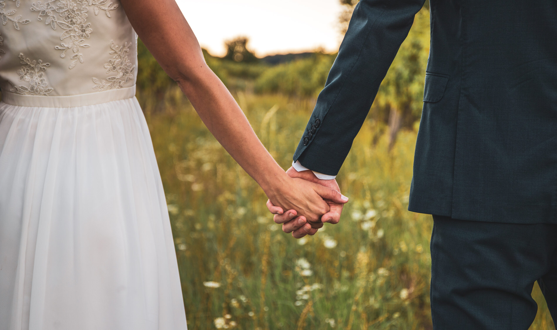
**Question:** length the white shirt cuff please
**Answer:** 7.6 centimetres

